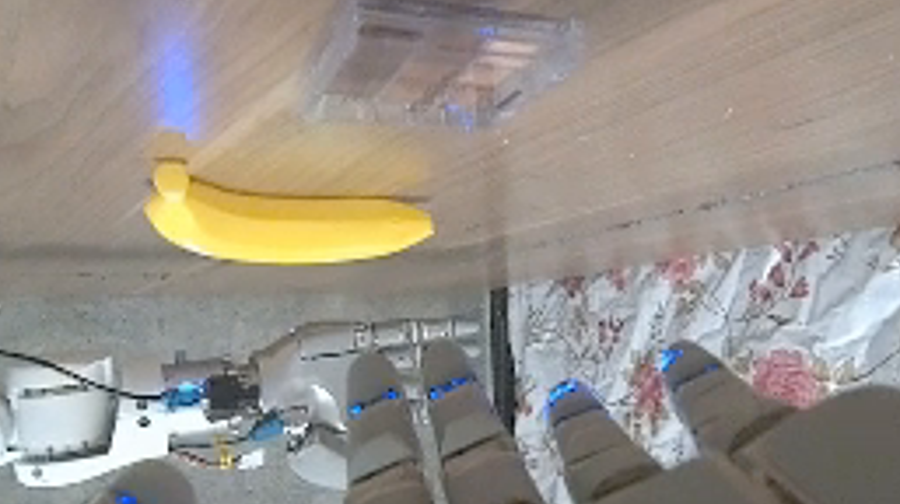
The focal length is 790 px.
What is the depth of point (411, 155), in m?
0.38
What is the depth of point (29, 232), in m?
0.55
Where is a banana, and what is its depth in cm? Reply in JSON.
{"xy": [225, 225], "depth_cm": 42.3}
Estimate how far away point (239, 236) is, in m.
0.43
